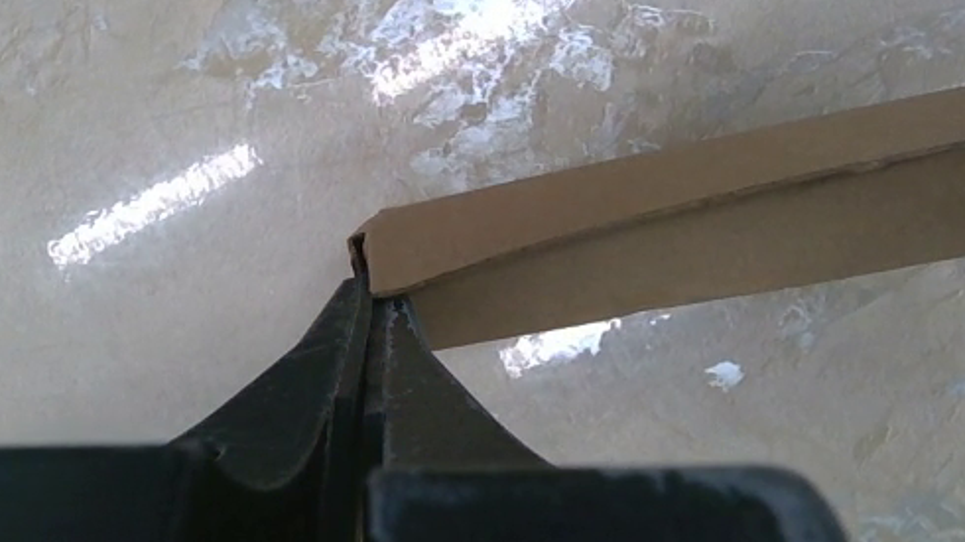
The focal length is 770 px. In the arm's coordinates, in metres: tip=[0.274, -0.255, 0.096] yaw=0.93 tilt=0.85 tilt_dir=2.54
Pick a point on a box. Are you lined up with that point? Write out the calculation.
Box: at (885, 188)
Going straight down, the gripper lands at: (401, 257)
Offset right in the picture ≈ 0.097 m
Offset up in the picture ≈ 0.022 m
Picture right, in the arm's axes = (cos(yaw), sin(yaw)) = (cos(0.93), sin(0.93)) = (0.598, 0.802)
Picture up, in the arm's axes = (-sin(yaw), cos(yaw)) = (-0.802, 0.598)
Move = offset right · picture right + offset up · picture up = 0.097 · (0.598, 0.802) + 0.022 · (-0.802, 0.598) = (0.040, 0.091) m
New position = tip + move = (0.274, -0.255) + (0.040, 0.091) = (0.314, -0.164) m
Distance to move = √(0.040² + 0.091²) = 0.099 m
Lined up (within 0.02 m)? 0.099 ≥ 0.02, so no
